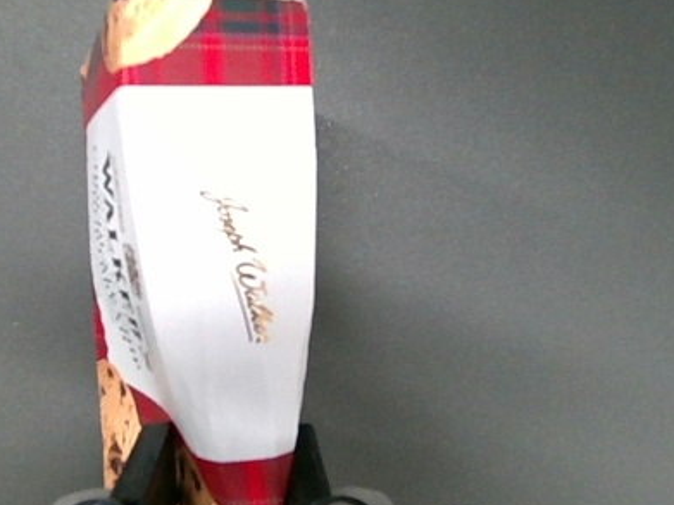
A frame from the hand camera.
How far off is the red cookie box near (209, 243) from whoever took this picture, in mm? around 125 mm
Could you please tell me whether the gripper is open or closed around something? Closed around a package
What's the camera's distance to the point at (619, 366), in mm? around 230 mm
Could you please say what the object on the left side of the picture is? A Walkers cookie package
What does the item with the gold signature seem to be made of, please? Cardboard or paper
